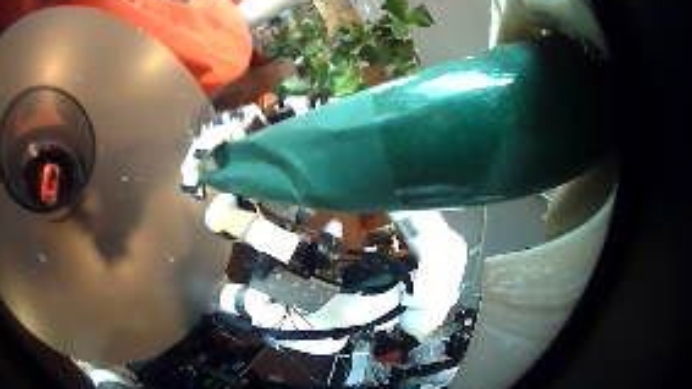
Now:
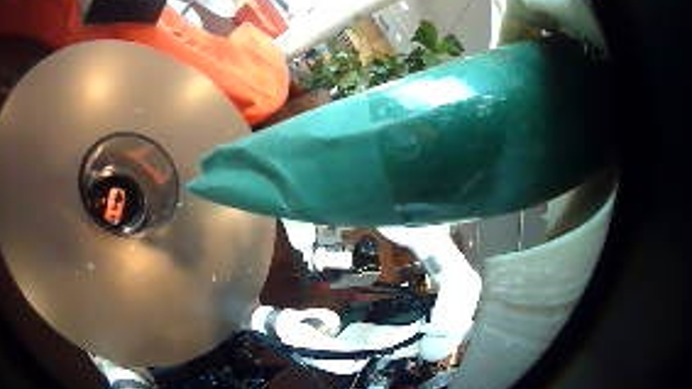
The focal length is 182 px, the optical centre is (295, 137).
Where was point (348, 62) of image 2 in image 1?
[313, 30]
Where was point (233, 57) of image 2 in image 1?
[192, 23]
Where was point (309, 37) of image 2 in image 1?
[274, 5]
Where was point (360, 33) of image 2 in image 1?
[327, 0]
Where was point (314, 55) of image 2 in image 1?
[278, 22]
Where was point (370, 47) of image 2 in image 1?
[337, 15]
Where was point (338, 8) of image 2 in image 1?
out of view
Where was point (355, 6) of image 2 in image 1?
out of view
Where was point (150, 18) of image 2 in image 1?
out of view
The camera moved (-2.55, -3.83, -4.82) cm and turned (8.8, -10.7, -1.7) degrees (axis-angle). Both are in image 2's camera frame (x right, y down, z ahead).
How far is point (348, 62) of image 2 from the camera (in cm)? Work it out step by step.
Same point in image 1: (313, 30)
Lens distortion: too large to triangulate
Depth ≈ 237.1 cm
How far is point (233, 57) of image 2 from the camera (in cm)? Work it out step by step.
Same point in image 1: (192, 23)
Lens distortion: too large to triangulate
Depth ≈ 160.0 cm
